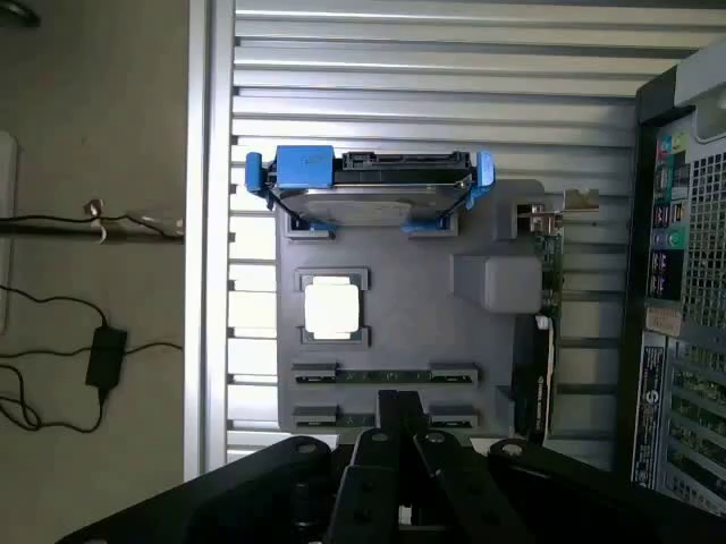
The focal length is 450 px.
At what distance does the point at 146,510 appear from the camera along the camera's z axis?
0.078m

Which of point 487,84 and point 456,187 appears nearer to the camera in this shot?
point 456,187

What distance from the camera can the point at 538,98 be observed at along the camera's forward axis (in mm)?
361

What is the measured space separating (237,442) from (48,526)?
4.513ft

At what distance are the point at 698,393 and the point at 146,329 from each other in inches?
50.04

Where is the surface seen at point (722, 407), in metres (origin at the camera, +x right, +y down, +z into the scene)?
(0.236, 0.085, 0.289)

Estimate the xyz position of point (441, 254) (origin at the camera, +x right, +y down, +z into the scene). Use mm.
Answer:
(64, -18, 357)

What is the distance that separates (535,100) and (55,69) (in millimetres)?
1470

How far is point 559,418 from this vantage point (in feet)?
1.219

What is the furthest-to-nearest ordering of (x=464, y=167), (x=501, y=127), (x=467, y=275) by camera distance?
(x=501, y=127)
(x=467, y=275)
(x=464, y=167)

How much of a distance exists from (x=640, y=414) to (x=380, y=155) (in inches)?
11.87

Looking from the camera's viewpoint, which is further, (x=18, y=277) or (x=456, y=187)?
(x=18, y=277)

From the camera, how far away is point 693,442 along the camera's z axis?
31.3 cm

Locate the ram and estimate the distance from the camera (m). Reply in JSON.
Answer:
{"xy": [386, 375], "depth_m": 0.360}

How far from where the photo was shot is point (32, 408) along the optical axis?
1.290 metres

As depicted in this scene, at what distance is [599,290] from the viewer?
36.6 cm

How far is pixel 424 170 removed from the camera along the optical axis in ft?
0.687

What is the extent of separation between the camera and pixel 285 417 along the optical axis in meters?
0.367

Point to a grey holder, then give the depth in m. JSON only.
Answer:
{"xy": [488, 239], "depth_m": 0.355}
